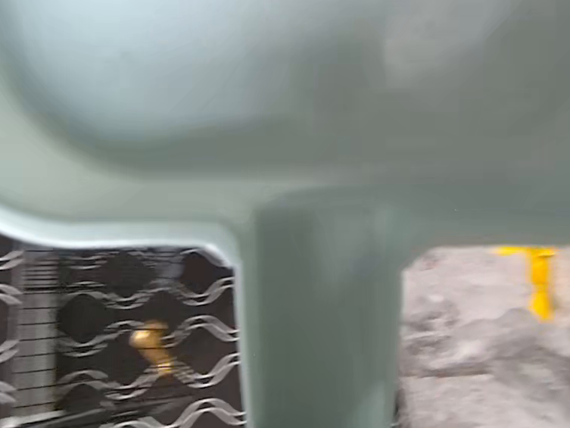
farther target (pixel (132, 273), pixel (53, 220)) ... pixel (132, 273)
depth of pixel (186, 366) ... 56.7cm
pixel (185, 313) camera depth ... 58.6cm
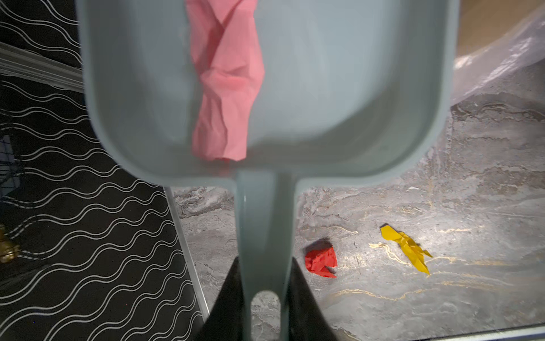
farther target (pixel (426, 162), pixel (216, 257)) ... pixel (216, 257)
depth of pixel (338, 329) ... 38.7cm
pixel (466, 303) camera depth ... 32.4cm
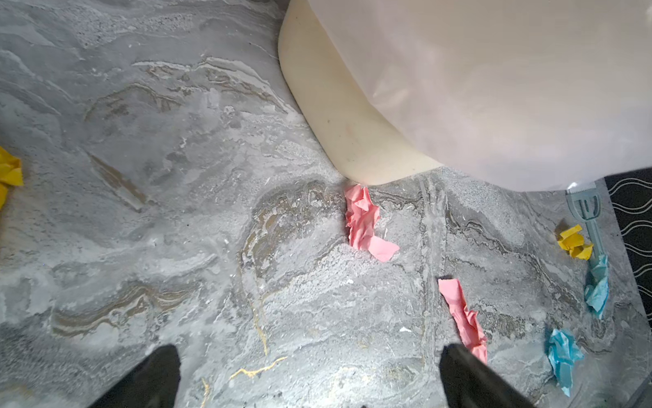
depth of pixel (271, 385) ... 21.8cm
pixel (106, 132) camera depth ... 19.4cm
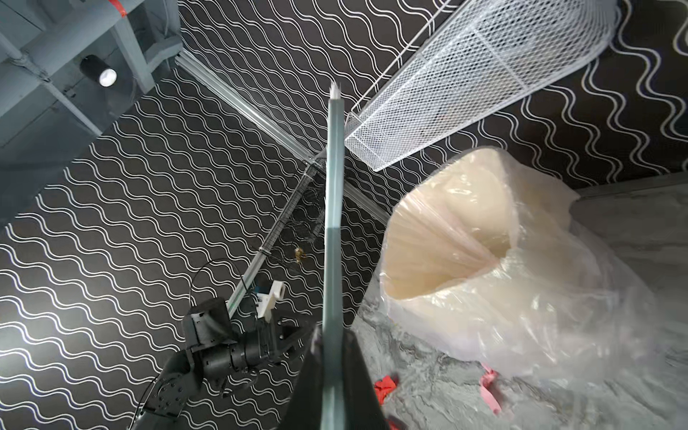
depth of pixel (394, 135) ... 43.0cm
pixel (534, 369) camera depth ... 23.7cm
